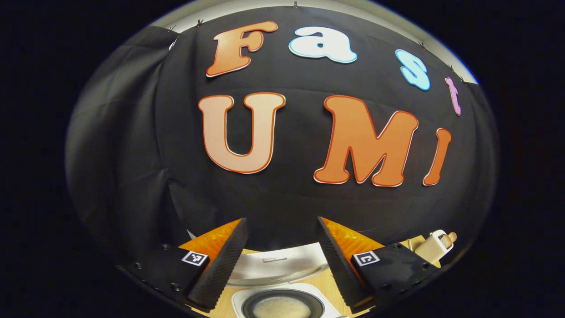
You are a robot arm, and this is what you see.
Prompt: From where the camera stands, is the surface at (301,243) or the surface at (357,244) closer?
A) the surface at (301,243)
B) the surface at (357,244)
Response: B

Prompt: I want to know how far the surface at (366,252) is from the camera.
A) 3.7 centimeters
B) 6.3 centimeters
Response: B

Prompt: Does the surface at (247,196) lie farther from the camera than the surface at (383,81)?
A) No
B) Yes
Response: B

